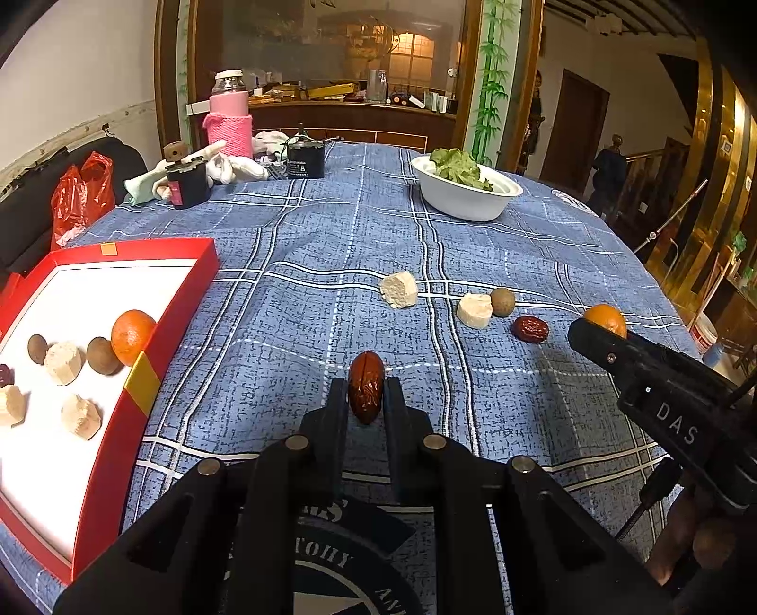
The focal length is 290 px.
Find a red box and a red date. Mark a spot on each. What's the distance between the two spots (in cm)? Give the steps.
Red box: at (156, 341), depth: about 13.6 cm
Red date: at (365, 393), depth: about 11.5 cm
Offset in the image plane: about 12.0 cm
Depth offset = 13.6 - 11.5 = 2.1 cm
Straight-line distance = sqrt(offset in the image plane^2 + depth offset^2) = sqrt(12.0^2 + 2.1^2) = 12.2 cm
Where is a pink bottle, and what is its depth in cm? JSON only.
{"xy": [230, 118], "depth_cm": 35.5}
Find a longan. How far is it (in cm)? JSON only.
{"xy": [503, 302], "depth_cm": 20.4}
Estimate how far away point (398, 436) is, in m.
0.08
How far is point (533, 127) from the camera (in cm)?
184.4
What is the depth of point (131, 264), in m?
0.21
